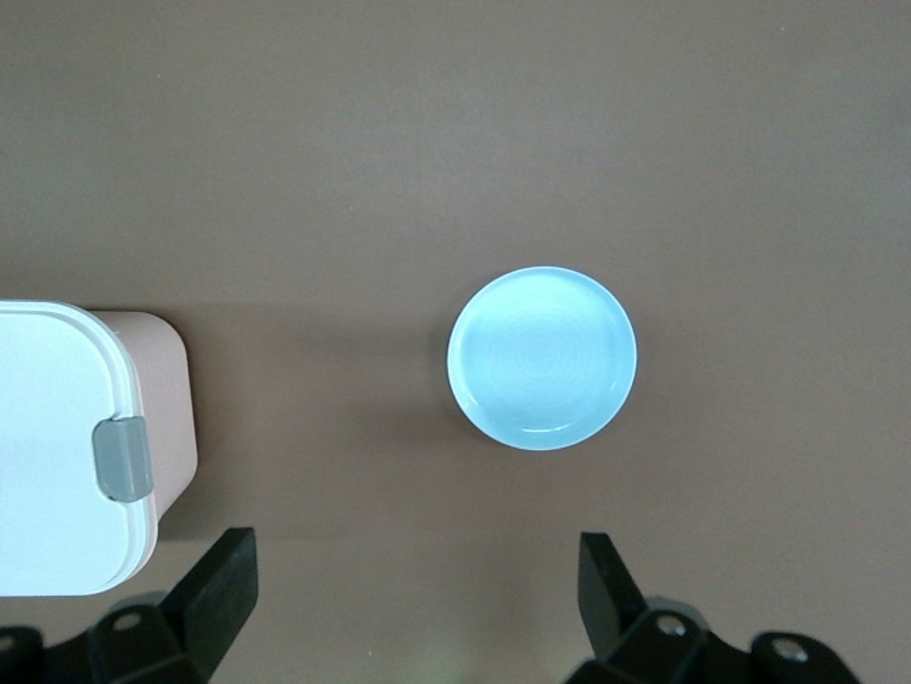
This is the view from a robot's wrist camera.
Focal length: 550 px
Operator: What's the range from the camera to the plate? Answer in centimeters.
Robot: 54.8
Operator: width of the plate? Answer in centimeters.
Robot: 18.3
